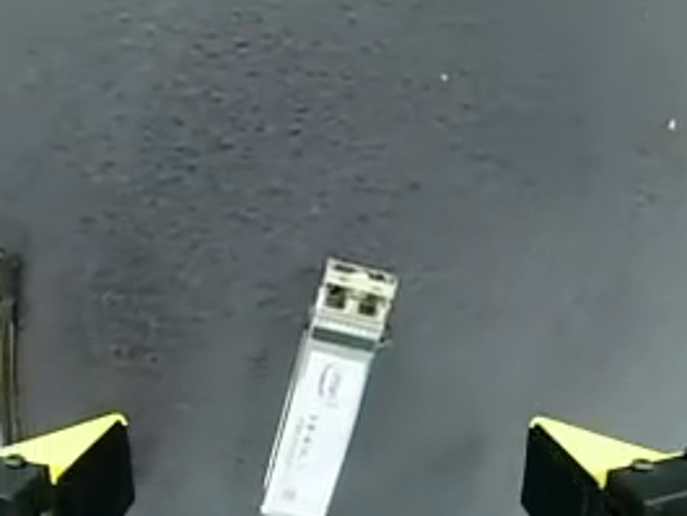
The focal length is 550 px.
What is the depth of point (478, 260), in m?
0.113
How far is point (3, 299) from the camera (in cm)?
10.1
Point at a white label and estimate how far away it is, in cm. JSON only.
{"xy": [320, 416], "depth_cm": 10.5}
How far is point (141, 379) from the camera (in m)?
0.108
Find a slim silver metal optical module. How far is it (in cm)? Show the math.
Location: (343, 338)
Opposite edges: (292, 385), (359, 403)
Size in pixels = √((359 - 292)² + (403 - 385)²) = 69 px
Physical size ≈ 1.4 cm
Distance = focal length · physical size / size in pixels = 550 · 1.4 / 69 = 11.2 cm
